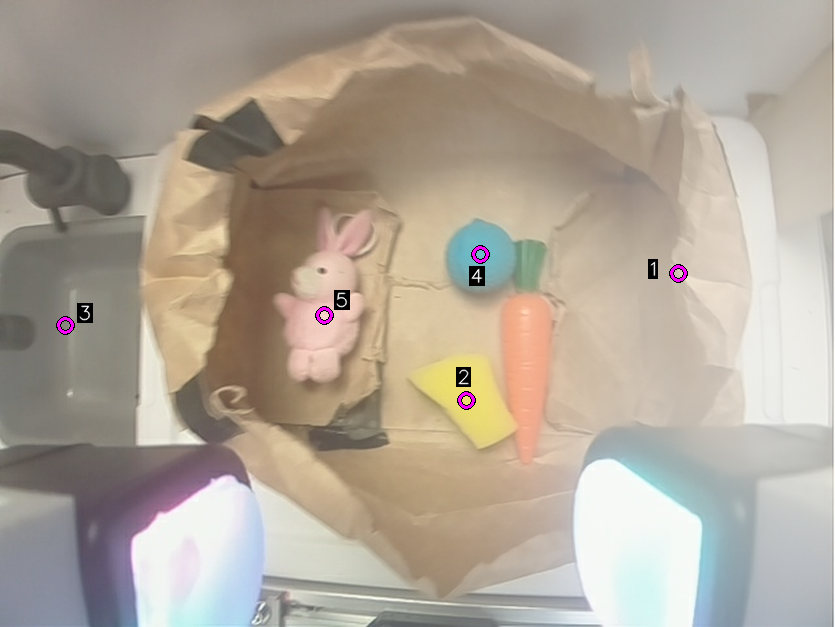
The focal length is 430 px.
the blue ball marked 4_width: 1.5 inches
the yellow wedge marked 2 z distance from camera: 9.3 inches
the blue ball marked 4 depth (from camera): 9.1 inches
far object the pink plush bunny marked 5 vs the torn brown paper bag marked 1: the pink plush bunny
